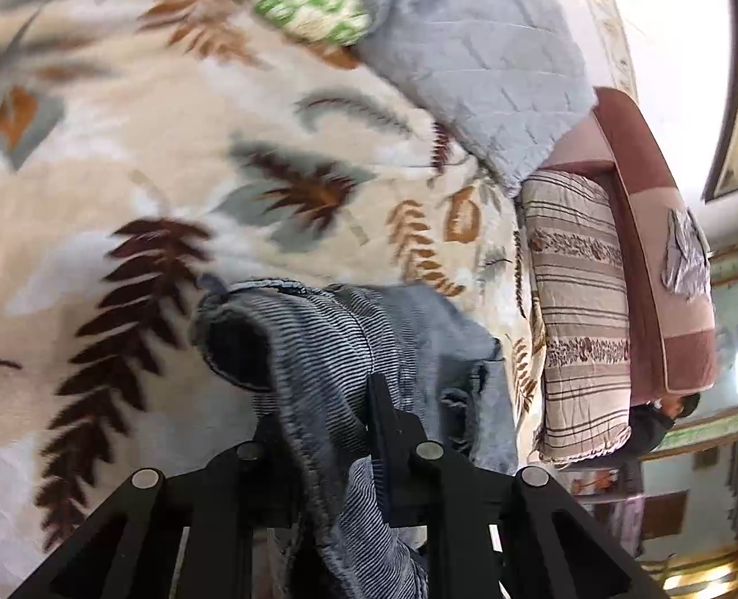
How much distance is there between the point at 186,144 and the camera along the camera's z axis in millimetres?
189

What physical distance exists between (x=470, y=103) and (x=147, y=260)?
0.539m

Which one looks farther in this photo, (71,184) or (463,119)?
(463,119)

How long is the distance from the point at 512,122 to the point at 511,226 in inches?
9.70

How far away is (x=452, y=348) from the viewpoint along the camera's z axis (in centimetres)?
34.9

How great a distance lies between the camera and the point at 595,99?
1.969 ft

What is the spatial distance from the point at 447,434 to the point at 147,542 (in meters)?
0.317

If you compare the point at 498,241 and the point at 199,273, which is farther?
the point at 498,241

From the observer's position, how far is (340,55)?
0.374 m

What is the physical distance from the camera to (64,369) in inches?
4.39

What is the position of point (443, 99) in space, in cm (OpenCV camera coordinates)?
(12.3, -31.4, 47.8)

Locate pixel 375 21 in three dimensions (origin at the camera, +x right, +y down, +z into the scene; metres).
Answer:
(0.016, -0.345, 0.332)

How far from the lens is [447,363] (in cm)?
33.9

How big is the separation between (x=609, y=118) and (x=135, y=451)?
1335 mm

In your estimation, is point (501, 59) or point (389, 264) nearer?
point (389, 264)

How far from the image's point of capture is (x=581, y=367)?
2.186ft

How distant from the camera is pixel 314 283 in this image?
25.3 centimetres
